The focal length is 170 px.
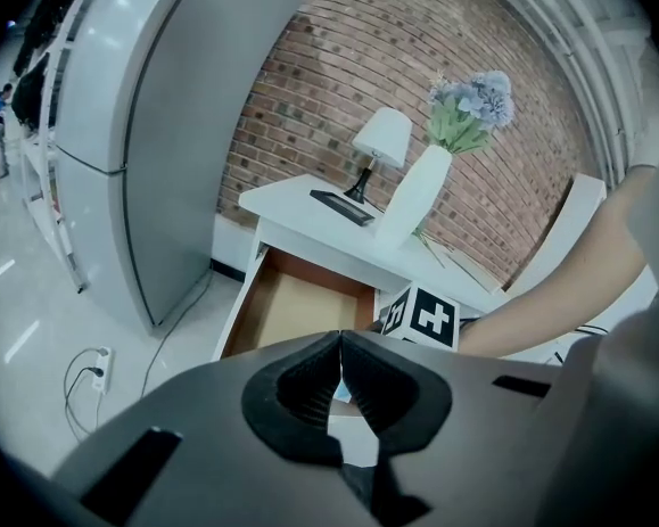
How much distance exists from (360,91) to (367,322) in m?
0.892

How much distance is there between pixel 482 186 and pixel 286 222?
3.626 feet

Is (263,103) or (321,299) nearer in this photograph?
(321,299)

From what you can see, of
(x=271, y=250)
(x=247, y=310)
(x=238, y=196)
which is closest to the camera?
(x=247, y=310)

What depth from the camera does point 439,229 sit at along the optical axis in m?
0.870

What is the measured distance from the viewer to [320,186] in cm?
58.6

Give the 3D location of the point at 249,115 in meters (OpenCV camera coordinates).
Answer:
(-0.370, -0.664, 0.583)

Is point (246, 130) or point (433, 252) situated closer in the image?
point (433, 252)

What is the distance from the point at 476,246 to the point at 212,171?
1.534m

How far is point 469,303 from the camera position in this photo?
319mm

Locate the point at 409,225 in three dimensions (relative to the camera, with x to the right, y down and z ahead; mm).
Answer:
(156, -73, 311)

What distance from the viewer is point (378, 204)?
809 mm

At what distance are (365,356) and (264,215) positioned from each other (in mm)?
224

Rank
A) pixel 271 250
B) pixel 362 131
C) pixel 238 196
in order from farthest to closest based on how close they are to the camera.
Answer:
pixel 238 196 > pixel 362 131 > pixel 271 250

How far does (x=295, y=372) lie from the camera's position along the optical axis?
70 mm

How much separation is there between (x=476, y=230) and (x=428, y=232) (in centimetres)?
35.8

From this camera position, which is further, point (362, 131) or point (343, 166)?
point (343, 166)

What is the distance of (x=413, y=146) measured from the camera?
64.8 cm

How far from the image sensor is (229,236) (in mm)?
880

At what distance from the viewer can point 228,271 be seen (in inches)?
38.36

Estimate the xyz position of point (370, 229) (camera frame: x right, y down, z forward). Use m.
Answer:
(0.095, -0.079, 0.388)

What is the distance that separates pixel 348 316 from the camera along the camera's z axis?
47.2 cm

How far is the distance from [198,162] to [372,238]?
66.1 centimetres
